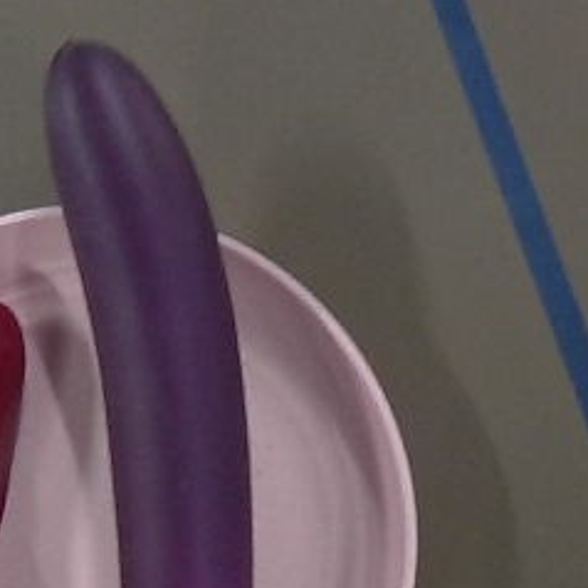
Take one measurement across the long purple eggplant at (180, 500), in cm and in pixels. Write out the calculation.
Physical size ~ 3.6 cm
Opposite edges: (117, 508), (247, 493)
Size in the image = sqrt((247 - 117)**2 + (508 - 493)**2) = 131 px
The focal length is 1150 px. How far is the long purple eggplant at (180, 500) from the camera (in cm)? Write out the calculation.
Distance = focal length * physical size / size in the image = 1150 * 3.6 / 131 = 31.6 cm
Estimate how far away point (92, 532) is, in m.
0.36
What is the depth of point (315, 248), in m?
0.37
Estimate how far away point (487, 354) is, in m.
0.36
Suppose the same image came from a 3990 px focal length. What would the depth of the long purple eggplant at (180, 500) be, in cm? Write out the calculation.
Distance = focal length * physical size / size in the image = 3990 * 3.6 / 131 = 109.6 cm
